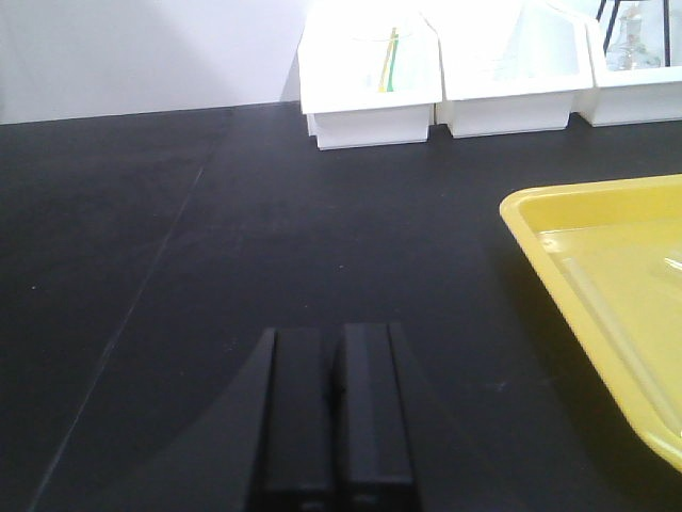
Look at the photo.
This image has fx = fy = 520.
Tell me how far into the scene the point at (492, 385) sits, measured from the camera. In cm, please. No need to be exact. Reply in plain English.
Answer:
Roughly 30 cm from the viewpoint.
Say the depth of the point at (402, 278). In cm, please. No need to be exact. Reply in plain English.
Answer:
I'd estimate 39 cm.
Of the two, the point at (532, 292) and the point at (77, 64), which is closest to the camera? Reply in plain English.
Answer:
Closer: the point at (532, 292)
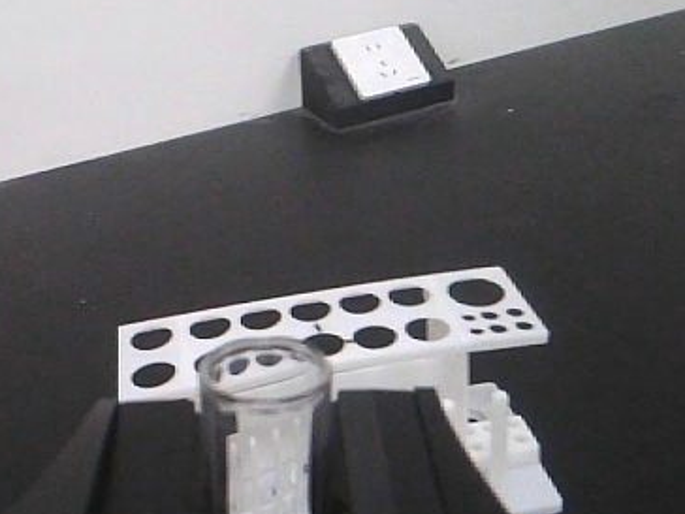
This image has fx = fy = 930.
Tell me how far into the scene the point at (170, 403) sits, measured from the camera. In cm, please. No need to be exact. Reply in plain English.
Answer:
Roughly 12 cm from the viewpoint.
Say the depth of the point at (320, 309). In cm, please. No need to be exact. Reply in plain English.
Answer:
I'd estimate 52 cm.
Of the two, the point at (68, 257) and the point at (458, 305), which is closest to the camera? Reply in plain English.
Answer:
Closer: the point at (458, 305)
